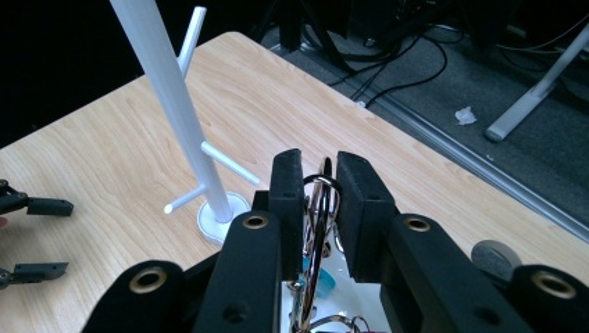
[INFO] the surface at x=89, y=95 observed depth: 1.132 metres
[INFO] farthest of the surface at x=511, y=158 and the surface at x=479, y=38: the surface at x=479, y=38
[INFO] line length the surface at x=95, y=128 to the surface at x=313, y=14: 1.142 metres
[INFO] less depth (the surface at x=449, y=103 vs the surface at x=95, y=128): the surface at x=95, y=128
